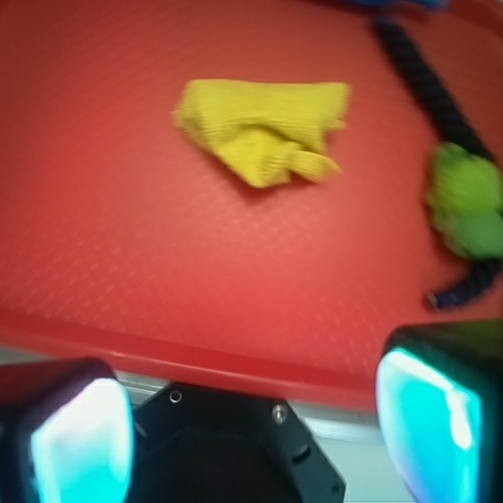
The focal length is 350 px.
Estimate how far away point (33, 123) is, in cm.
21.2
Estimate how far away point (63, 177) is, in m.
0.21
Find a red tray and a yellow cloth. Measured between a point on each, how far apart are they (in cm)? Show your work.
Red tray: at (96, 236), depth ≈ 21.1 cm
Yellow cloth: at (266, 130), depth ≈ 21.4 cm
Difference in the image plane ≈ 12.4 cm
Depth difference = 21.4 - 21.1 = 0.3 cm
Distance = √(difference in the image plane² + depth difference²) = √(12.4² + 0.3²) = 12.4 cm
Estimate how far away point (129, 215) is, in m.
0.21
